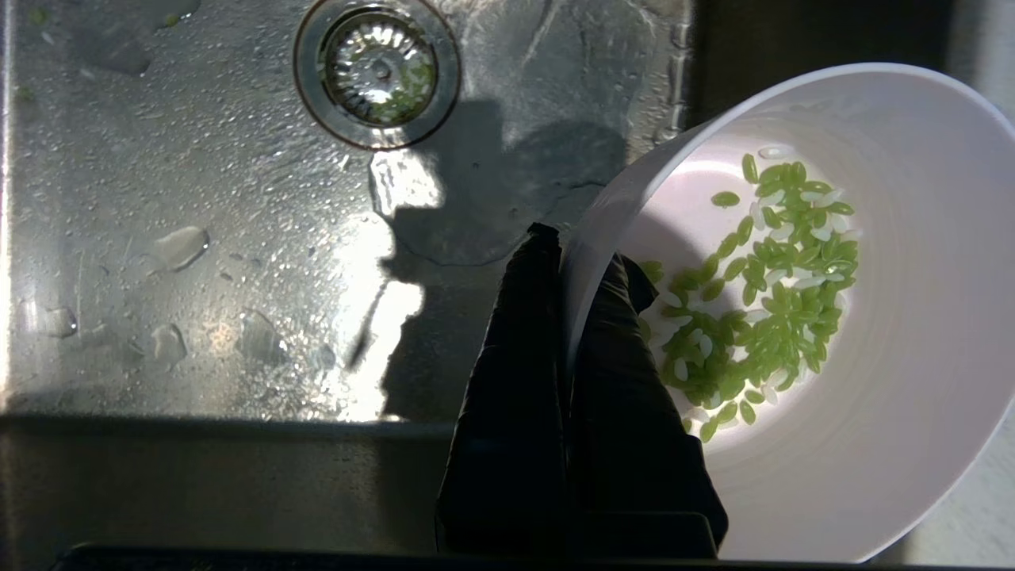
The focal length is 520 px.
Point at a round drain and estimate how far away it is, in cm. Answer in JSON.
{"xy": [377, 71], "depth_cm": 37.9}
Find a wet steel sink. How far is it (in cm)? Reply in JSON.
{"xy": [198, 237], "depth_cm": 37.4}
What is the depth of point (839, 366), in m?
0.162
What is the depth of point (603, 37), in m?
0.399
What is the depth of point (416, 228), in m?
0.395
